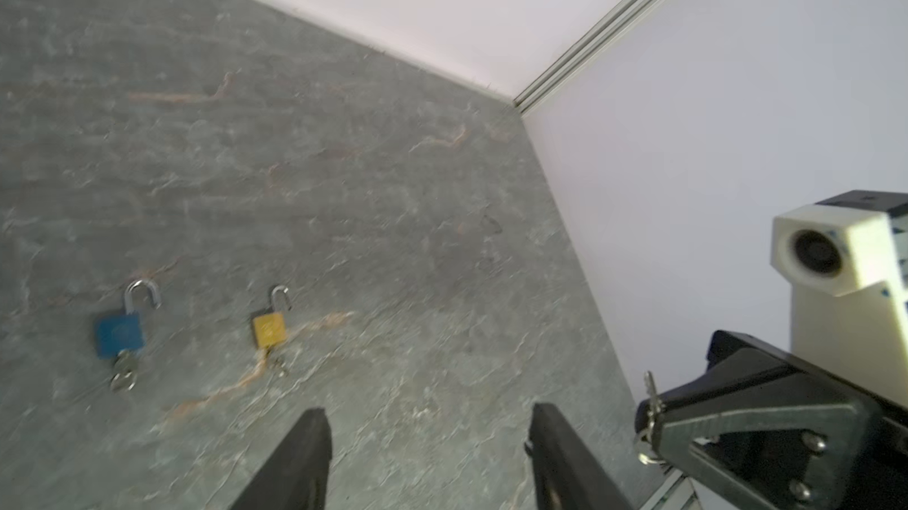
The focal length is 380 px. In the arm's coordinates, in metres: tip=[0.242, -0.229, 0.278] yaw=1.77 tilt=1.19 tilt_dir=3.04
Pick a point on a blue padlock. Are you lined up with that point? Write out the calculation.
Blue padlock: pixel (118, 331)
Going straight down, the gripper lands at: (192, 486)
Error right in the picture ≈ -0.077 m
Error up in the picture ≈ 0.085 m
Picture right, in the arm's axes = (cos(yaw), sin(yaw)) = (cos(1.77), sin(1.77)) = (-0.198, 0.980)
Picture up, in the arm's axes = (-sin(yaw), cos(yaw)) = (-0.980, -0.198)
Move = error right · picture right + error up · picture up = -0.077 · (-0.198, 0.980) + 0.085 · (-0.980, -0.198) = (-0.068, -0.092) m
New position = tip + move = (0.242, -0.229) + (-0.068, -0.092) = (0.174, -0.321) m
Length of the move = √((-0.068)² + (-0.092)²) = 0.114 m
Lined up (within 0.02 m)? 0.114 ≥ 0.02, so no
